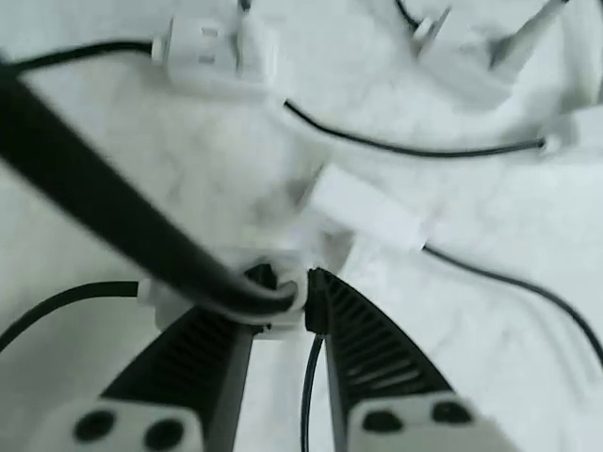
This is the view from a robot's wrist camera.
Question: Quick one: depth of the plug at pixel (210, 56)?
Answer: 185 mm

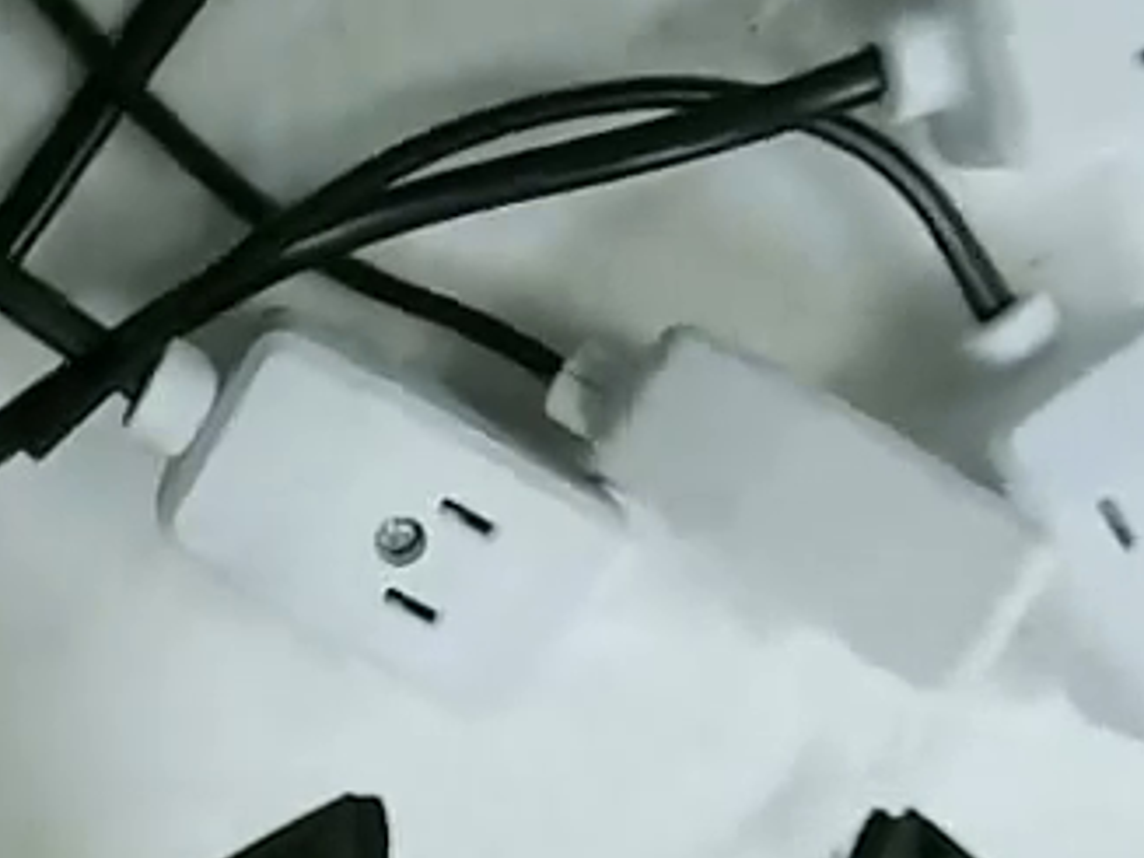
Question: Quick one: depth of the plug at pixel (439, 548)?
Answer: 176 mm

